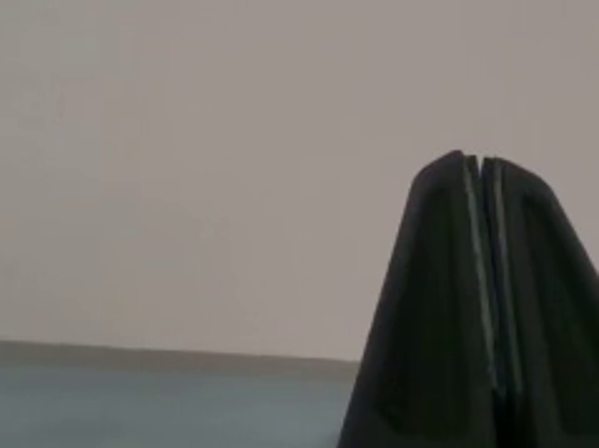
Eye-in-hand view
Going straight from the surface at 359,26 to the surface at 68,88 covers 16.1 centimetres.
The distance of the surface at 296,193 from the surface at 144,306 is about 8.8 centimetres.
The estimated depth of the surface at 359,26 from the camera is 46.9 centimetres.
